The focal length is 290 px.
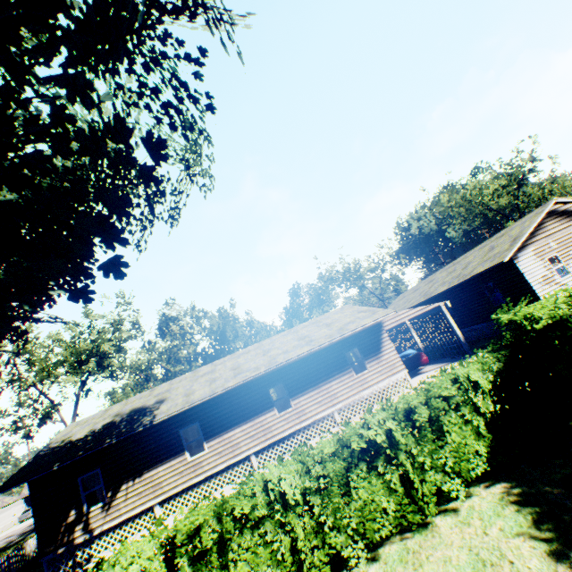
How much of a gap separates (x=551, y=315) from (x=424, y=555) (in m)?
5.37

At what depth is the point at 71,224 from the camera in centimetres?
1145

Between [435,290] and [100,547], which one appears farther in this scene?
[435,290]

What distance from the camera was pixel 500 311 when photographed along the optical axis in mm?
7820

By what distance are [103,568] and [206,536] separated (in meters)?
2.64

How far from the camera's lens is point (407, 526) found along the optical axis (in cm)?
613

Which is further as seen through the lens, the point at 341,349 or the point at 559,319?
the point at 341,349

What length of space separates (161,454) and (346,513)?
12400mm

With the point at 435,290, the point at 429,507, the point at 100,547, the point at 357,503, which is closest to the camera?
the point at 357,503

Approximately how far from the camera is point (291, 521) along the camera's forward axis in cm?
562

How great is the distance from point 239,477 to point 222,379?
17.0 feet

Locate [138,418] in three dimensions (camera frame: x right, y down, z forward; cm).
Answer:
(-782, 702, 1512)

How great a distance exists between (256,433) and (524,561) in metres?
12.8

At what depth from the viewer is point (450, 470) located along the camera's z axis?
602 centimetres

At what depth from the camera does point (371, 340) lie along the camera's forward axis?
17.7m

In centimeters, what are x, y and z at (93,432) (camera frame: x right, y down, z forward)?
(-1055, 801, 1567)

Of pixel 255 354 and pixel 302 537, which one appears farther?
pixel 255 354

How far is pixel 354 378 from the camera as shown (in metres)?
16.9

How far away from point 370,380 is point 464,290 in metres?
11.3

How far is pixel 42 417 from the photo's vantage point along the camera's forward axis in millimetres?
26719

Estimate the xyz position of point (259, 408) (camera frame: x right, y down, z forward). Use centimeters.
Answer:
(-146, 680, 1582)

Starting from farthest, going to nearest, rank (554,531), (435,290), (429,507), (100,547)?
(435,290)
(100,547)
(429,507)
(554,531)

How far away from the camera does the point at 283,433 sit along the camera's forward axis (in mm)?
15438
